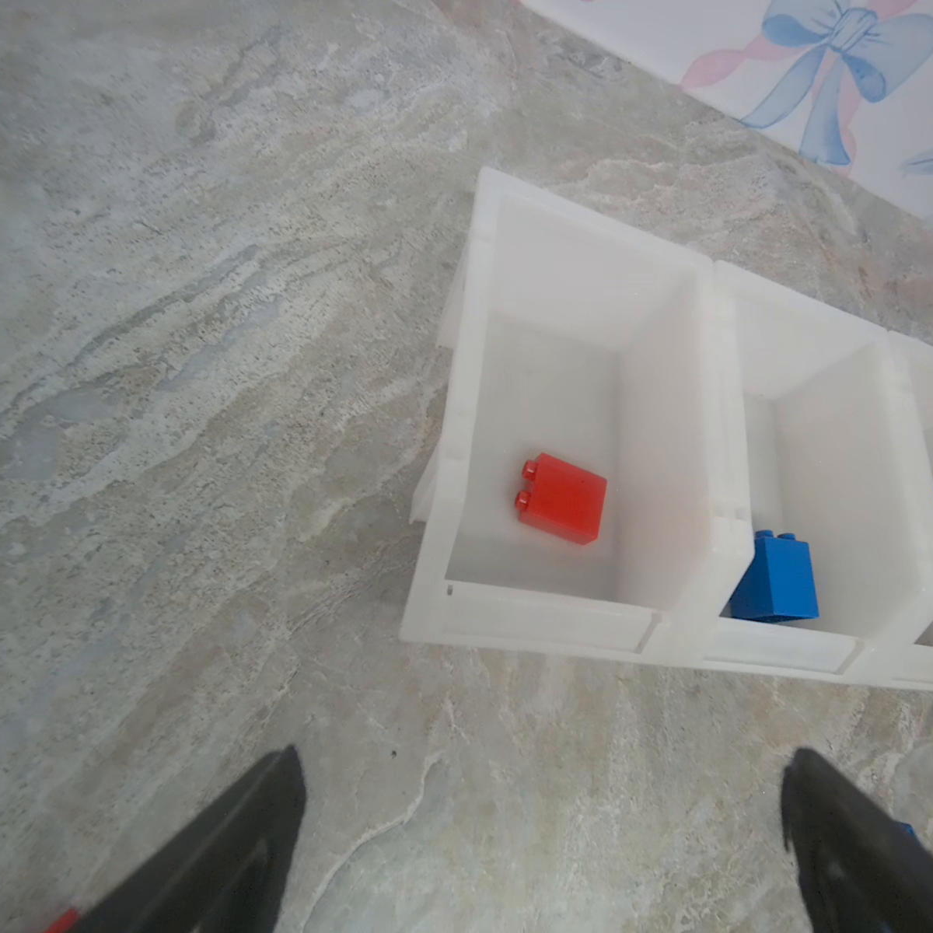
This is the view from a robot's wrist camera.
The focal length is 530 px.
### If a cover slid in from the right edge of the image, would the binned blue lego at (774, 594) be hidden before or after the red lego at (561, 503)?
before

### If this photo were flipped vertically, which side of the binned blue lego at (774, 594) would the red lego at (561, 503) appear on, right or left?
left

